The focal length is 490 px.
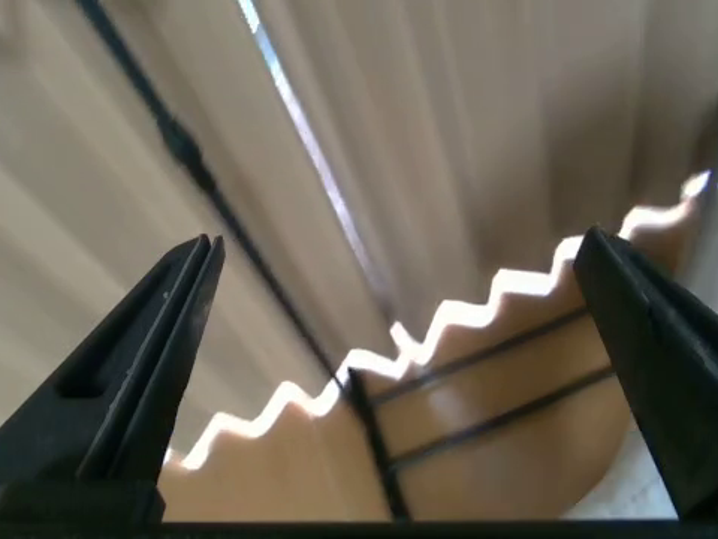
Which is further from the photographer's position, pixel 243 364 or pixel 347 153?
pixel 243 364

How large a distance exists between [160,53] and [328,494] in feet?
3.168

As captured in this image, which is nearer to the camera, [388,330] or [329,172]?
[329,172]

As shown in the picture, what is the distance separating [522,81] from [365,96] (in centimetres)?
30.9

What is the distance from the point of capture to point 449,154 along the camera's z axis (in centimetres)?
92.2

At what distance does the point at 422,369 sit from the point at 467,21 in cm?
80.7

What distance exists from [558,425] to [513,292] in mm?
363

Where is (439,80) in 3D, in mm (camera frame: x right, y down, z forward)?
(130, -312, 808)

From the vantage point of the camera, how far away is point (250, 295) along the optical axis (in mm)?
1001

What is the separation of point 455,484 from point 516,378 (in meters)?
0.288

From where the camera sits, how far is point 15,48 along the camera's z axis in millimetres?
610

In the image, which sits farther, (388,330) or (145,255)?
(388,330)

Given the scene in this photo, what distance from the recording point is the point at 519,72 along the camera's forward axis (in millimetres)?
864

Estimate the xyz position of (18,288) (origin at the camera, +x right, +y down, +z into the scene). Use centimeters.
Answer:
(-57.4, 3.1, 82.4)

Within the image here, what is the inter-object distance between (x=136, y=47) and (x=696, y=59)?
3.361 feet

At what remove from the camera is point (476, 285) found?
122.5 cm

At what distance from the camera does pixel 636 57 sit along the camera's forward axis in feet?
3.018

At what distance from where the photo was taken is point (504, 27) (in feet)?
2.613

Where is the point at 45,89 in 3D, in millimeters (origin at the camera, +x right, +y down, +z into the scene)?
(-417, -240, 650)

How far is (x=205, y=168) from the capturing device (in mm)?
564

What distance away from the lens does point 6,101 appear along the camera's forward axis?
625 millimetres

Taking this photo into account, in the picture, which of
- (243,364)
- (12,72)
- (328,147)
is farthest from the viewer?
(243,364)

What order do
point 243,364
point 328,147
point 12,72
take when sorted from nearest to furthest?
point 12,72 < point 328,147 < point 243,364
